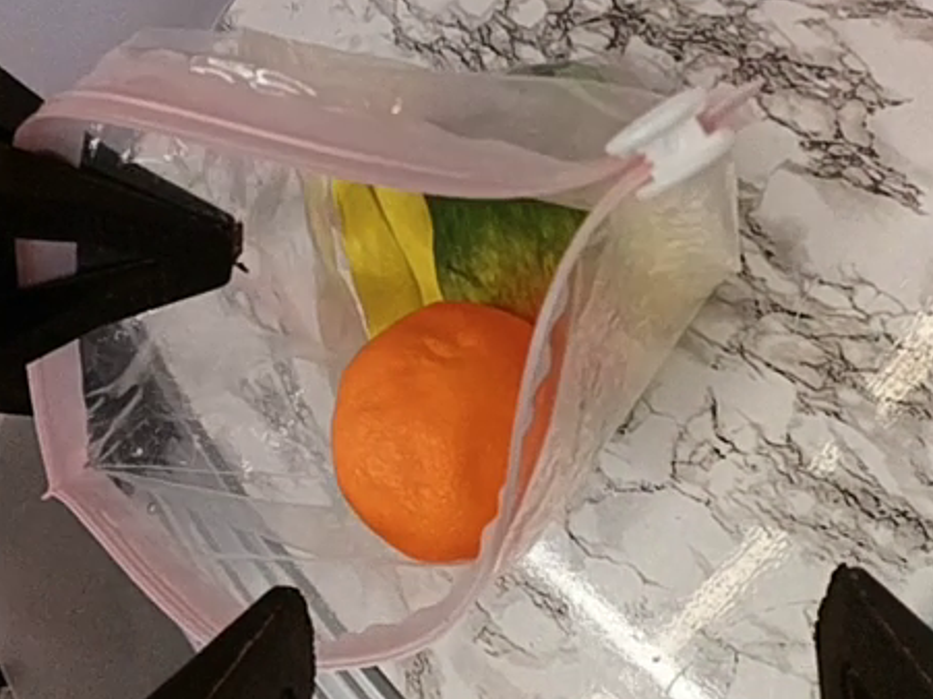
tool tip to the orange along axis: 87 millimetres
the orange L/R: left
